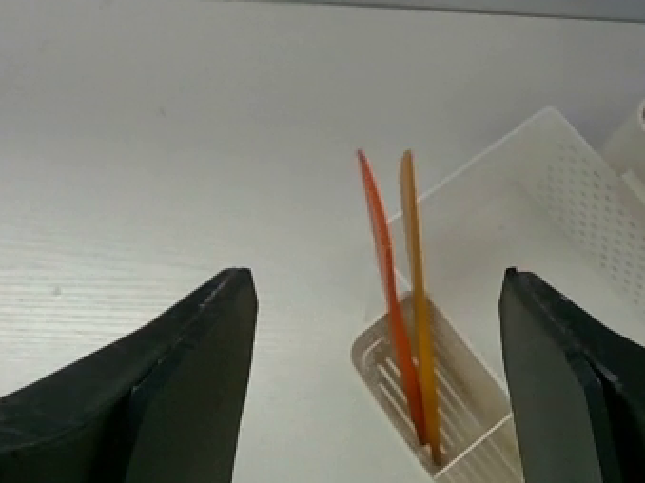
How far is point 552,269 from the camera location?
0.443 m

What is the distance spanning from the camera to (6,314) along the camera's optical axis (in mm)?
458

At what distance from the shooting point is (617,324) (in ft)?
1.409

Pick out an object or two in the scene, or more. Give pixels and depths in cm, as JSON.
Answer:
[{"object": "containers", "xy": [590, 204], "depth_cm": 39.6}]

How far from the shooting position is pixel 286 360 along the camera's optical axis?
0.440 metres

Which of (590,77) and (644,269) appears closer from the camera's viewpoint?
(644,269)

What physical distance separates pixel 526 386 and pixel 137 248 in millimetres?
374

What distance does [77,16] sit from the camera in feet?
1.715

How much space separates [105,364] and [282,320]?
35.0cm

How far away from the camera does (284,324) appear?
1.464 feet

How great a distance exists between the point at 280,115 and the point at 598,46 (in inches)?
8.74

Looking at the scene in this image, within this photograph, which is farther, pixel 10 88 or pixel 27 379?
pixel 10 88

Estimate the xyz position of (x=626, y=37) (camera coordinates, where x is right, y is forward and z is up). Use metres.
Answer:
(0.211, 0.495, 0.141)

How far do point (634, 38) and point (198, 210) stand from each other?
12.44 inches

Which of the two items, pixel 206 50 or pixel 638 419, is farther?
pixel 206 50

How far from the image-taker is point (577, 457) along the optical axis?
91mm

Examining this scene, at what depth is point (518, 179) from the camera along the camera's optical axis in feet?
1.476

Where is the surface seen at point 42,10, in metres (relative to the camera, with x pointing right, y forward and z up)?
(-0.195, 0.526, 0.162)
